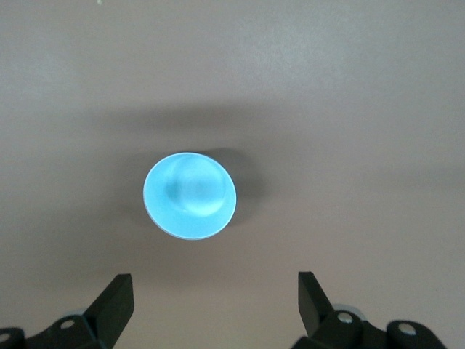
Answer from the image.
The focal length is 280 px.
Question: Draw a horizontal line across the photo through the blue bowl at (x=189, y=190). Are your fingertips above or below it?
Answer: below

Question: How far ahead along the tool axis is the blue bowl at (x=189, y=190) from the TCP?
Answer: 0.240 meters

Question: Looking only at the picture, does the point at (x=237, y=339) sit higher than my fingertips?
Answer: no

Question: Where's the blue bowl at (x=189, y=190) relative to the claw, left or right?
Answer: left

